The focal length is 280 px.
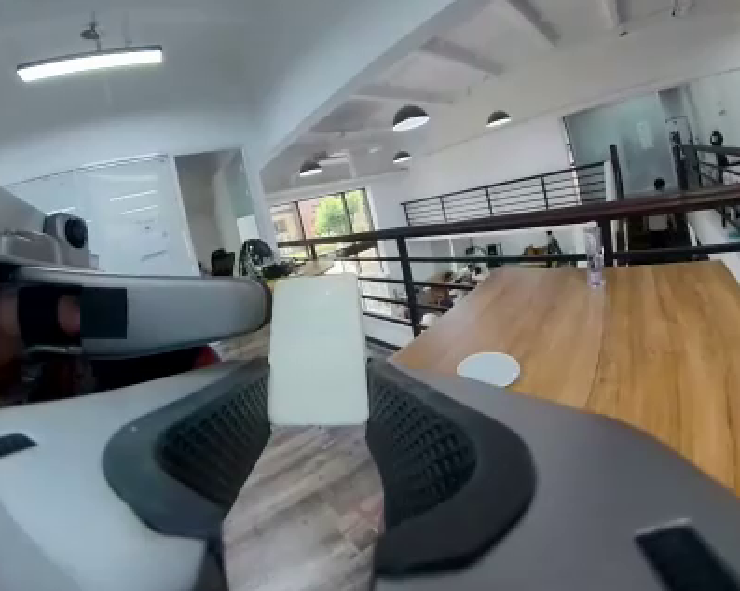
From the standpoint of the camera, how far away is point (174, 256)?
2.60 metres

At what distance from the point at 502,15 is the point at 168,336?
5.33 meters

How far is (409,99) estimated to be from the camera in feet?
15.56

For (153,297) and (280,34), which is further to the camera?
(280,34)

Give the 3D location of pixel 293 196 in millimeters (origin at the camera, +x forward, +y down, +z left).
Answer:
(5542, -2069, 1603)

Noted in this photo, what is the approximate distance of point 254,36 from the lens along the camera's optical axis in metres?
2.10

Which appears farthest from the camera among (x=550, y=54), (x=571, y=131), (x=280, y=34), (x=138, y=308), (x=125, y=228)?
(x=571, y=131)

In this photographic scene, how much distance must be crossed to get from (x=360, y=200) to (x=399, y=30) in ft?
18.74

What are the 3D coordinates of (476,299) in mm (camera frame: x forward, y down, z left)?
(1114, 23, -416)

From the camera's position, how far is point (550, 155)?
506.8cm

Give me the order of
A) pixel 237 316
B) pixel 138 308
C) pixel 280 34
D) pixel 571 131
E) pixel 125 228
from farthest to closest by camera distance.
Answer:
1. pixel 571 131
2. pixel 125 228
3. pixel 280 34
4. pixel 237 316
5. pixel 138 308

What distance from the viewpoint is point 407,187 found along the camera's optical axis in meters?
7.28

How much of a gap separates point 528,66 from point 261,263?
6292 mm

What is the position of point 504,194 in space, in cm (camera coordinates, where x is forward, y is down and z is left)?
(598.4, -215.4, -312.8)

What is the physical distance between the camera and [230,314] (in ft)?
0.34

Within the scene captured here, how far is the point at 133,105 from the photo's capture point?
1871mm

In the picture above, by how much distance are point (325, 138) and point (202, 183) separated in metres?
2.86

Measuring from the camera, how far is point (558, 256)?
1.27m

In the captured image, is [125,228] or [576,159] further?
[576,159]

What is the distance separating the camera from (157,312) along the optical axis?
0.284 feet

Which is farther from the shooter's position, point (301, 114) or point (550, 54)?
point (550, 54)

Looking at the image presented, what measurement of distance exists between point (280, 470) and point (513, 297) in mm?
1350

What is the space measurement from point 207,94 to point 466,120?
218.20 inches
